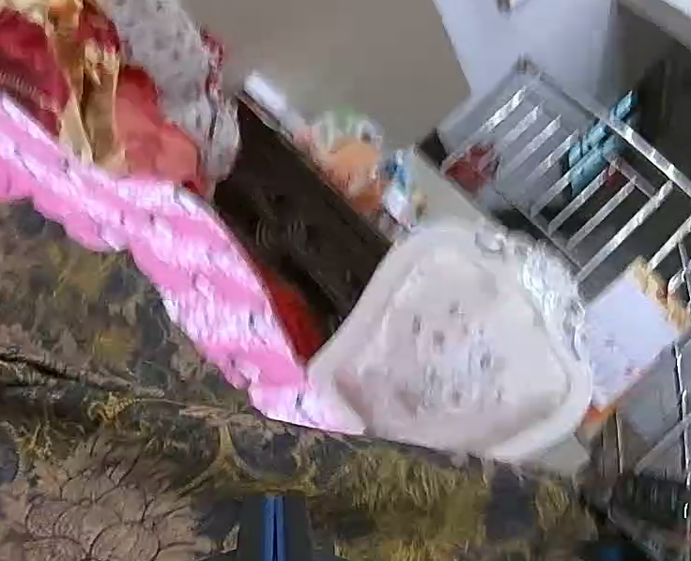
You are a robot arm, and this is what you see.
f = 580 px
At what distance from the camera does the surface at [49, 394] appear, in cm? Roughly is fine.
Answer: The surface at [49, 394] sits about 32 centimetres away.
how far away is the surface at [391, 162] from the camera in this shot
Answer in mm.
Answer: About 2078 millimetres.
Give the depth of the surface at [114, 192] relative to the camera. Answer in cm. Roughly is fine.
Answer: Roughly 80 centimetres.
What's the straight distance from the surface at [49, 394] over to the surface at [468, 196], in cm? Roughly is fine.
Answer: I get 260 centimetres.
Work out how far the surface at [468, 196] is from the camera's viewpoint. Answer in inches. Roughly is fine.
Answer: 108 inches, roughly.
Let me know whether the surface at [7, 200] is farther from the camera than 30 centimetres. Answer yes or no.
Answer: yes
